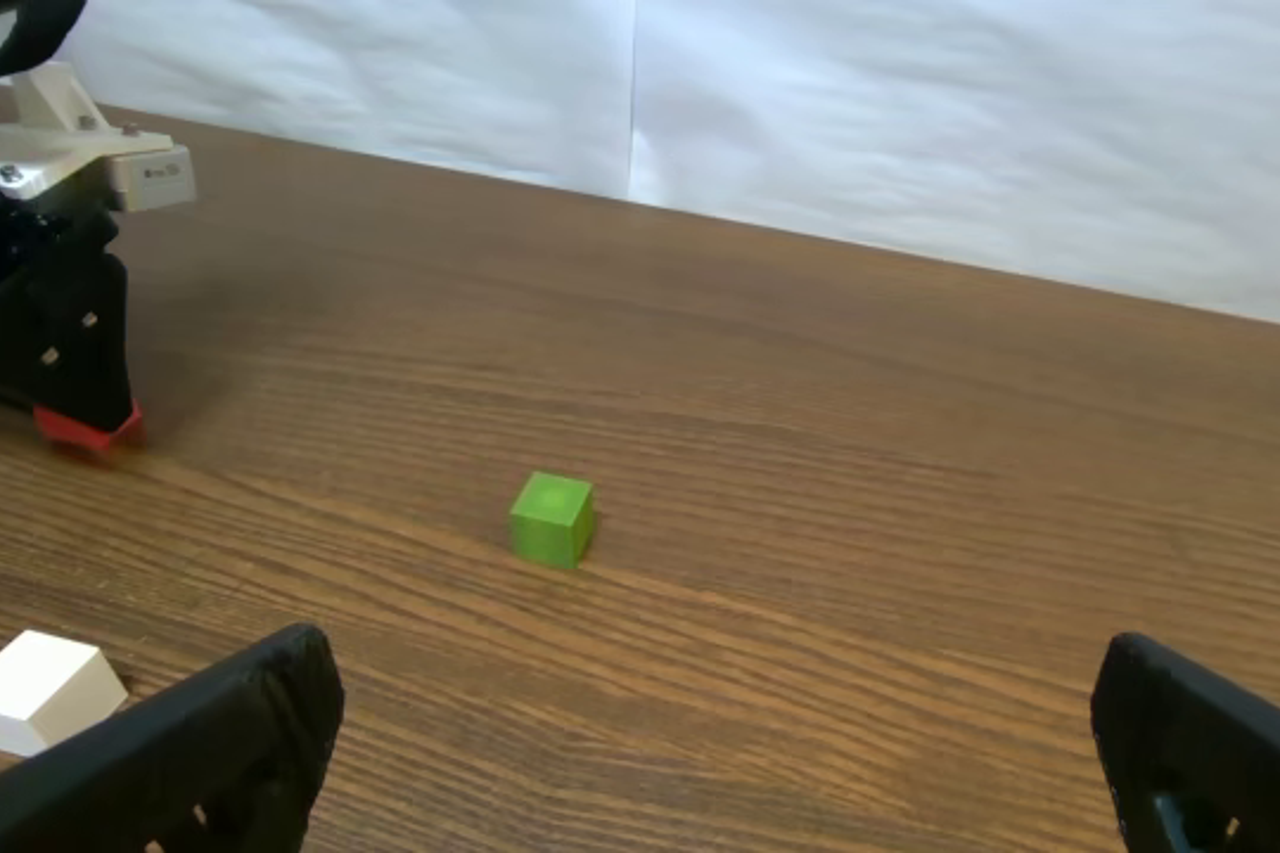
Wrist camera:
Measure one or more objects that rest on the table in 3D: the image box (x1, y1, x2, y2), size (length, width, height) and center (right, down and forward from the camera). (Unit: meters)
green cube: [512, 472, 595, 569], [0.030, 0.027, 0.024], [-0.035, 0.041, 0.333] m

